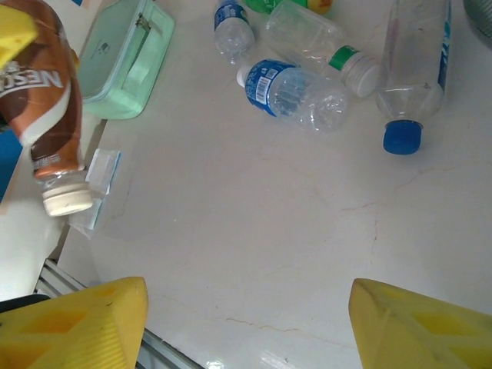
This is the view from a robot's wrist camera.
Based on this wrist cam shot, is the blue-labelled bottle at <286, 91> left of where the TCP is now? Yes or no?
No
Based on this wrist cam shot, is the blue-capped bottle at <415, 69> left of where the TCP is now? Yes or no?
No
I want to know how far the blue-labelled bottle at <286, 91> is from the camera.
33.8 centimeters
If the end effector travels 40 centimeters straight along where it's pointed, does it stop short of the blue-capped bottle at <415, 69>? Yes or no?
No
Teleop question: on the wrist feed, do I drive up or down to aim at the blue-capped bottle at <415, 69>?
Up
